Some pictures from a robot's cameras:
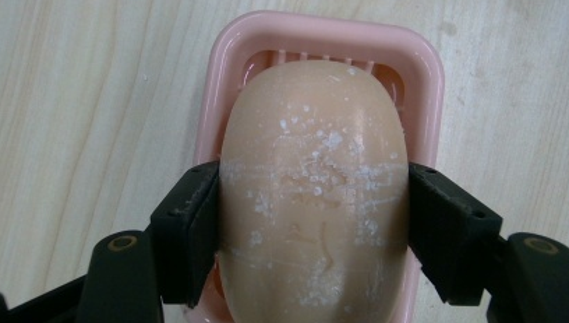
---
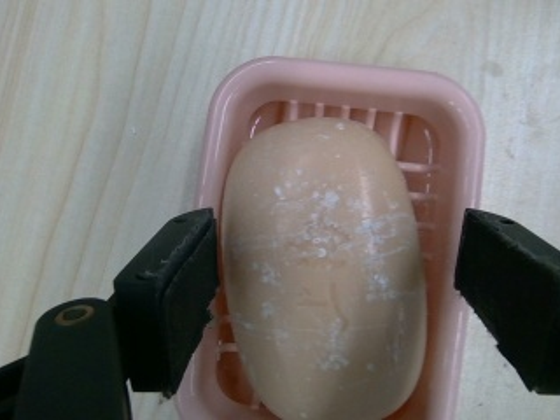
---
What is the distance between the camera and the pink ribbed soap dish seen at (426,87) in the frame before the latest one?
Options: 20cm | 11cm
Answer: 11cm
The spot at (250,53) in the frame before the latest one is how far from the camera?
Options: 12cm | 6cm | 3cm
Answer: 12cm
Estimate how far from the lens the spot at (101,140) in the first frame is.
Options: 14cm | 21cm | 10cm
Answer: 14cm
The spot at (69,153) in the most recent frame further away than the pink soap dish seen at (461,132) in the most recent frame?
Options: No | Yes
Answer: Yes
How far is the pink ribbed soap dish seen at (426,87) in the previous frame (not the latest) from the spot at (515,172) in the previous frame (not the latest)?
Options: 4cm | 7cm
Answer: 7cm
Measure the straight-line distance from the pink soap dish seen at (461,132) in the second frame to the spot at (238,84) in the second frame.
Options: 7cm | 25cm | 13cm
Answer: 7cm
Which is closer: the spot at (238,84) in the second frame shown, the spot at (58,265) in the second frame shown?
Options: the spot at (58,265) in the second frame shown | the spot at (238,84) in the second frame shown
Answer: the spot at (238,84) in the second frame shown
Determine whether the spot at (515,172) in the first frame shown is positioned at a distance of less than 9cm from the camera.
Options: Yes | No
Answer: No
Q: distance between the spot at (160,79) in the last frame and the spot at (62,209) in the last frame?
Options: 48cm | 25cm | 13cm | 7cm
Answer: 7cm
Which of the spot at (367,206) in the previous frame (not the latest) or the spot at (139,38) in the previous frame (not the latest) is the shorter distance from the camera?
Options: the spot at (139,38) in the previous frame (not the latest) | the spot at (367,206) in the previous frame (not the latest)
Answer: the spot at (367,206) in the previous frame (not the latest)
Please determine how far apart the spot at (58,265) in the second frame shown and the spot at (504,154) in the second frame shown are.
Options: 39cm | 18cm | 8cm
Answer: 18cm
